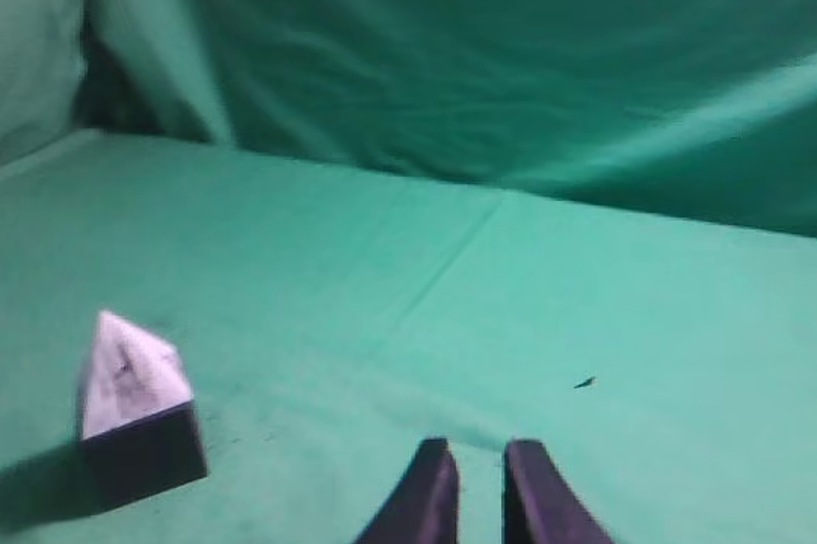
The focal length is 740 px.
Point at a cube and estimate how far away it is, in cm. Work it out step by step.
Location: (142, 457)
Opposite edges: (114, 313), (151, 495)
Size in the image = √((151 - 114)² + (495 - 313)²) = 186 px
Real size ≈ 11.3 cm
Depth = focal length × real size / size in the image = 740 × 11.3 / 186 = 45.0 cm
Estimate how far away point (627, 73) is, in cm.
70.4
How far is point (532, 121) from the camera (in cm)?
77.5
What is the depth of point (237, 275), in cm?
67.7
